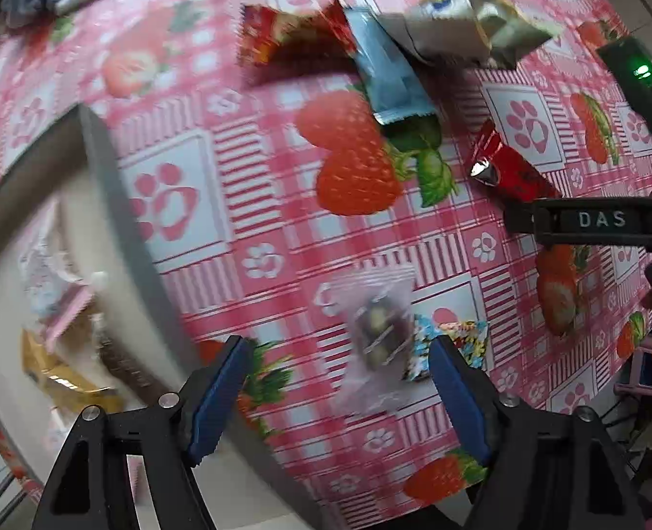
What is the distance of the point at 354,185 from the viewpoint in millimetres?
152

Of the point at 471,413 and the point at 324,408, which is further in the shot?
the point at 324,408

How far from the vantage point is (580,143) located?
0.577 ft

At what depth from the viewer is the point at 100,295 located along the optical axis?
0.131 m

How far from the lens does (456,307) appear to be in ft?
0.528

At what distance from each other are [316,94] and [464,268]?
13.3 centimetres

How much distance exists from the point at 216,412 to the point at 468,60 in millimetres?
187

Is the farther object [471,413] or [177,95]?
[177,95]

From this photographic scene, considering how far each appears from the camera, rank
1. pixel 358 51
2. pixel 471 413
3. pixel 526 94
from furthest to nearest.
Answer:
pixel 526 94
pixel 358 51
pixel 471 413

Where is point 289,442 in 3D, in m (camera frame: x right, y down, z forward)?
(-0.022, 0.104, 0.150)

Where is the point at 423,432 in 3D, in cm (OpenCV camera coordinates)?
(6.1, 10.7, 15.9)

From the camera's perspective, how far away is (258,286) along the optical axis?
148 mm

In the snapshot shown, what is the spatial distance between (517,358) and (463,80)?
0.198 metres

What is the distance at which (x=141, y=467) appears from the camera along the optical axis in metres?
0.128

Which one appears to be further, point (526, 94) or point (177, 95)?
point (526, 94)

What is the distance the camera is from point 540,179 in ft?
0.482

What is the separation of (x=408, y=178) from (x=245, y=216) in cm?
9.1

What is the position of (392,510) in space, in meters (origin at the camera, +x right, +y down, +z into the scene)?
(0.046, 0.180, 0.158)

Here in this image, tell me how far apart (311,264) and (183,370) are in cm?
8.1

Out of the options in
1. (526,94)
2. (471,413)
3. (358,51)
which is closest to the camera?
(471,413)

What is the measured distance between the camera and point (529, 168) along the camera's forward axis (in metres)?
0.146

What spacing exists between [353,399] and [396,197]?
11.5 cm

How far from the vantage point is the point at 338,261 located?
15.2cm
